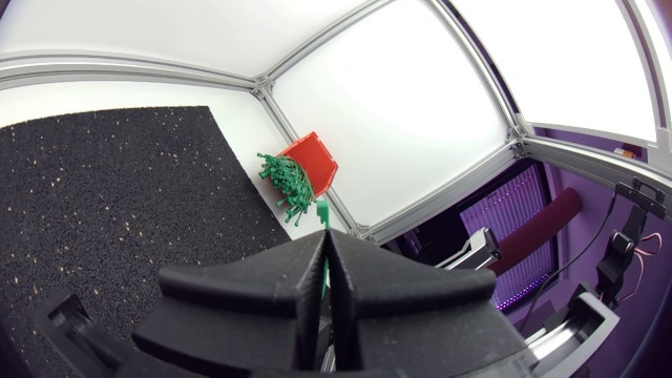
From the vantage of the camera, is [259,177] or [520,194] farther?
[520,194]

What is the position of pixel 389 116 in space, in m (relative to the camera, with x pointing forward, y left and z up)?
(0.801, -0.220, 0.194)

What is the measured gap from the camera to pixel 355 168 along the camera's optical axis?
2.849 feet

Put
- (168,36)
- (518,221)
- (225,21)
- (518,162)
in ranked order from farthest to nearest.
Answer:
(518,221), (518,162), (225,21), (168,36)

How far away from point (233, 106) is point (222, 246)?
45.1cm

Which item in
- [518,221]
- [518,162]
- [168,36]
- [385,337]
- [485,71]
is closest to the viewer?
[385,337]

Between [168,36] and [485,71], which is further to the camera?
[485,71]

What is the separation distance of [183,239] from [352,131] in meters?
0.671

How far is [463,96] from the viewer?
0.723m

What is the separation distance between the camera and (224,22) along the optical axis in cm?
43.8

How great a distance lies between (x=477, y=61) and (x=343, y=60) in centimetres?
49.4

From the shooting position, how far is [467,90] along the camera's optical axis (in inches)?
28.12

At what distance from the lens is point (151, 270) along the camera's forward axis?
220 mm

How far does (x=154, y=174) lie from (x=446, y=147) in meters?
0.852

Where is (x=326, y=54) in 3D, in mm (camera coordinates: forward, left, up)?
(793, 0, 426)

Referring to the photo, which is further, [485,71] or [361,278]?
[485,71]

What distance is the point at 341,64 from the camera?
0.791 m

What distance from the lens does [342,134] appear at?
2.790 feet

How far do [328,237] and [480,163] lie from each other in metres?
0.856

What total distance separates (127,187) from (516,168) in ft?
9.843

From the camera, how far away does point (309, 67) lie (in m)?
0.817

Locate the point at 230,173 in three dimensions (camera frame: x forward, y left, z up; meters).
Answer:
(0.473, 0.201, -0.005)

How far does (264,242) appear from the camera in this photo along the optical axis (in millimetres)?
450
